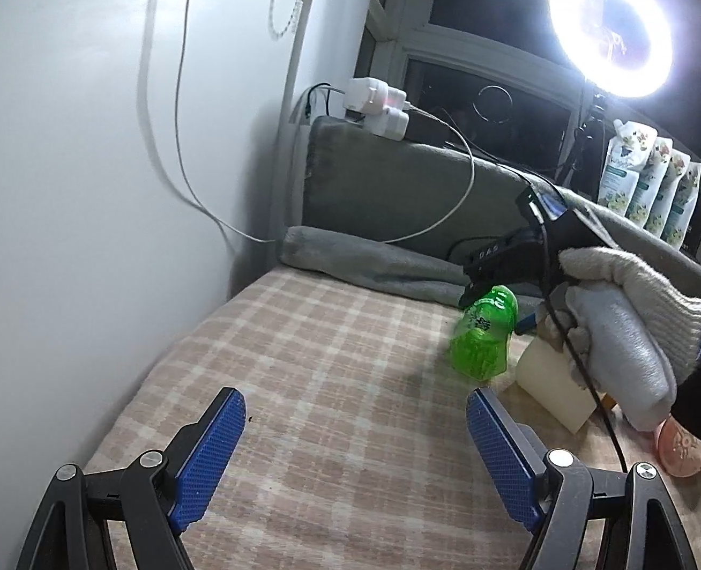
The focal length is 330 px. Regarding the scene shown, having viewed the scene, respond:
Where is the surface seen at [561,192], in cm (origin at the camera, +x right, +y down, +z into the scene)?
(28.7, -13.1, 37.3)

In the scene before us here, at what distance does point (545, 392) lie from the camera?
0.26 m

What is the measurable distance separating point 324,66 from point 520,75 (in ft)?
2.68

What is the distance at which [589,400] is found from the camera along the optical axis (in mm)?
220

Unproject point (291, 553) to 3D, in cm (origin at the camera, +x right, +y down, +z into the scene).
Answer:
(-3.4, 14.9, 13.7)

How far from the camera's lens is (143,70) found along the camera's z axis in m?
0.18

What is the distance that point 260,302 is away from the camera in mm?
357

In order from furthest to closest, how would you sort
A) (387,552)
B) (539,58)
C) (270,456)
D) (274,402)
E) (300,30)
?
(539,58) > (300,30) > (274,402) > (270,456) > (387,552)

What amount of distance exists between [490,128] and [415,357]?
40.50 inches

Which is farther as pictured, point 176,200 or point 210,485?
point 176,200

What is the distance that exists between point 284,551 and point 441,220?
401 mm

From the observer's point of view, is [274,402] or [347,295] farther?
[347,295]

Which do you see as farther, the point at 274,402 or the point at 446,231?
the point at 446,231

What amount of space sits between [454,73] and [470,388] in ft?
3.61

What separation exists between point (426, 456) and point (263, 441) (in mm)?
118

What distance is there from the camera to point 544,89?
859 mm

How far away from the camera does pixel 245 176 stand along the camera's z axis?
15.51 inches

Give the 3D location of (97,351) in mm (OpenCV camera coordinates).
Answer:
(-214, 52, 214)

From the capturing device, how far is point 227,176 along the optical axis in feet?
1.17

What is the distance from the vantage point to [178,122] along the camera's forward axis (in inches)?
9.61

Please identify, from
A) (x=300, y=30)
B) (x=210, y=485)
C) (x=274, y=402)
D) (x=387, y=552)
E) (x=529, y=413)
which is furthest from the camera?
(x=300, y=30)

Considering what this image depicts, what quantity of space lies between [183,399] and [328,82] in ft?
1.82

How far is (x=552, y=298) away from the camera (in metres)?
0.21
